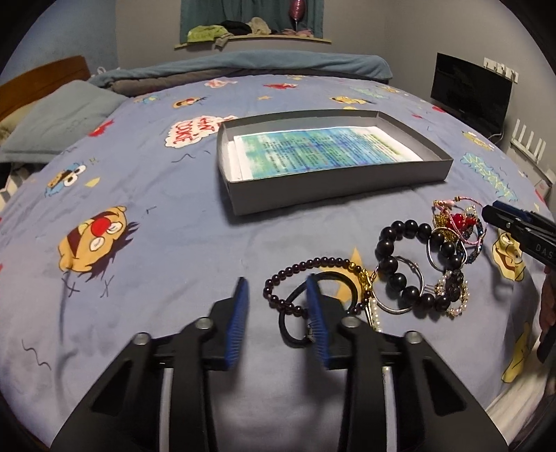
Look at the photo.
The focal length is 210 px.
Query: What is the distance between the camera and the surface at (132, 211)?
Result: 0.200 m.
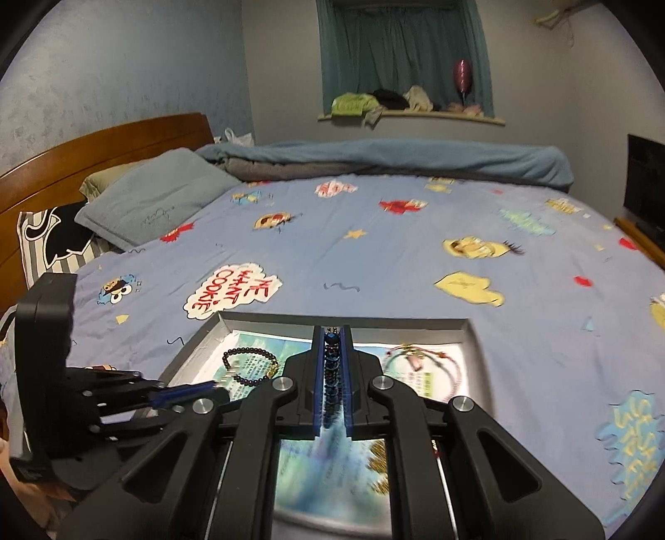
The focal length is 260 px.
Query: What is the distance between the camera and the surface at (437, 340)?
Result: 0.236 m.
